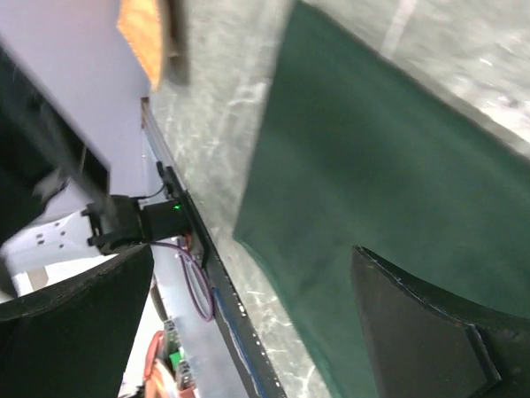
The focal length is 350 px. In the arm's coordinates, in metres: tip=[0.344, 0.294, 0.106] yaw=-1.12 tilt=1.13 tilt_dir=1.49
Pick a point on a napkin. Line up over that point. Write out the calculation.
Napkin: pixel (387, 168)
Where the gripper would land: (408, 212)
Error right in the picture ≈ -0.018 m
Error up in the picture ≈ 0.020 m
Picture right, in the arm's axes = (cos(yaw), sin(yaw)) = (cos(-1.12), sin(-1.12)) = (0.436, -0.900)
Picture up, in the arm's axes = (-sin(yaw), cos(yaw)) = (0.900, 0.436)
Move = error right × picture right + error up × picture up = -0.018 × (0.436, -0.900) + 0.020 × (0.900, 0.436) = (0.010, 0.025) m
Goal = tip + move = (0.344, 0.294) + (0.010, 0.025) = (0.354, 0.319) m
Length of the move = √(0.010² + 0.025²) = 0.027 m
Already lined up (within 0.02 m)? 0.027 ≥ 0.02, so no
